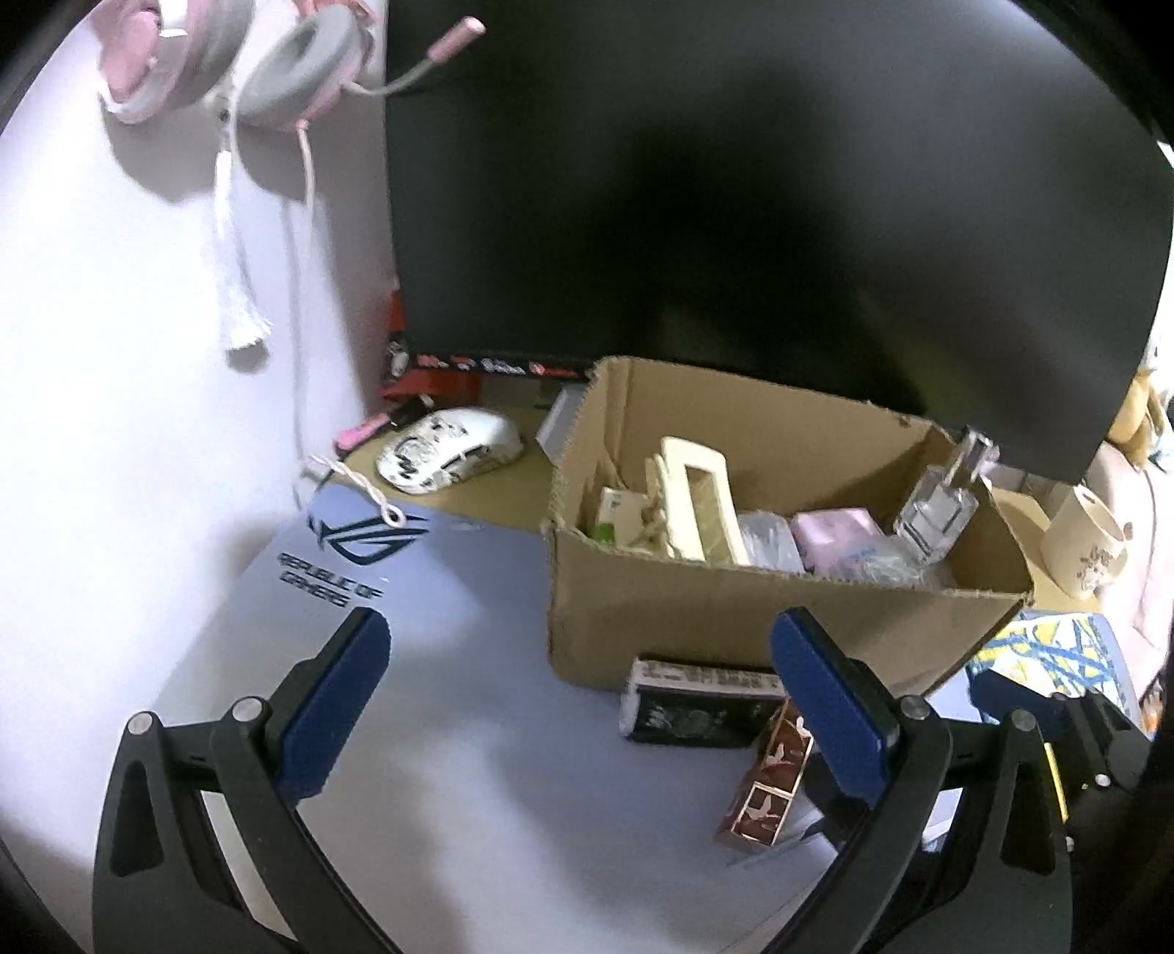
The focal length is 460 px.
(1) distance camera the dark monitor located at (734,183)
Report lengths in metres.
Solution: I'd estimate 0.183m.
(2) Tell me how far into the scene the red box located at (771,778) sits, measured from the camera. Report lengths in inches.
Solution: About 5.8in.
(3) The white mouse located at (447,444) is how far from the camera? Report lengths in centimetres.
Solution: Approximately 32.1cm.
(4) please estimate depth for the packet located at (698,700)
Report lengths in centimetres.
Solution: The camera is 16.1cm from the packet located at (698,700).
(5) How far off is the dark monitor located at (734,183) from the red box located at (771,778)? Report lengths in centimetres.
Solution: It's about 27.6cm.
